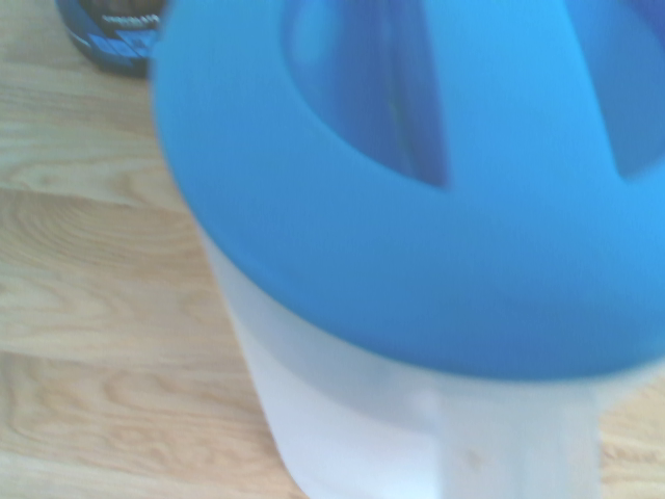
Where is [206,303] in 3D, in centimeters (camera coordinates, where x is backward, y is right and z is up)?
(-35.7, -7.2, -3.4)

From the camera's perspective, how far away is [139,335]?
0.35 m

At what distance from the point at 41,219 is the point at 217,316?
125mm

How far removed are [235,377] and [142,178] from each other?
14.3cm

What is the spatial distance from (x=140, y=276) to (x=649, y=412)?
289 millimetres

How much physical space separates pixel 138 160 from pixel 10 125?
0.290ft

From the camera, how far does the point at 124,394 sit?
33.2 centimetres

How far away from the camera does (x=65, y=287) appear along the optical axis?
0.36 m

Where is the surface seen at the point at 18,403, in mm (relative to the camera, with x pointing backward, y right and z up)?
(-328, -162, -83)

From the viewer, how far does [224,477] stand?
31.4 cm

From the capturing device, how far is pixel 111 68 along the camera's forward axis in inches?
16.65

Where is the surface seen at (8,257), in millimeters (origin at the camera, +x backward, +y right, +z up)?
(-366, -187, -8)

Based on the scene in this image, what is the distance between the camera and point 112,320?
35.1 centimetres

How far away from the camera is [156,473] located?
314 mm

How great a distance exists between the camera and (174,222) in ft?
1.25

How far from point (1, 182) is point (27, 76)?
8.6 centimetres

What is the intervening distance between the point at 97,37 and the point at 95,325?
18.2 centimetres

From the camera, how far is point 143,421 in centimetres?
32.6
